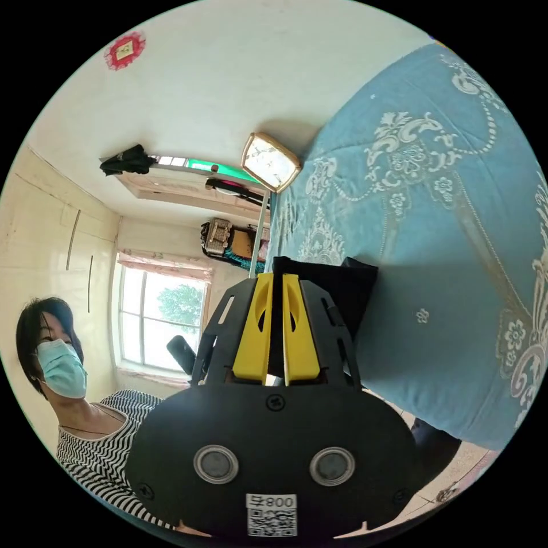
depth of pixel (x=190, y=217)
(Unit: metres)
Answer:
2.766 metres
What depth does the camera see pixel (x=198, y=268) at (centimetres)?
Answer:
341.8 centimetres
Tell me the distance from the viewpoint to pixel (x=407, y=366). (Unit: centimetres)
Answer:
21.6 centimetres
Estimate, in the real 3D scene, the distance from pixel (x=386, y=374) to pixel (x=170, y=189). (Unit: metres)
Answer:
2.760 metres
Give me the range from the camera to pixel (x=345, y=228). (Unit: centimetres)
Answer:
50.4 centimetres
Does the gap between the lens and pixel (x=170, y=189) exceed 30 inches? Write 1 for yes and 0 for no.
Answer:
1
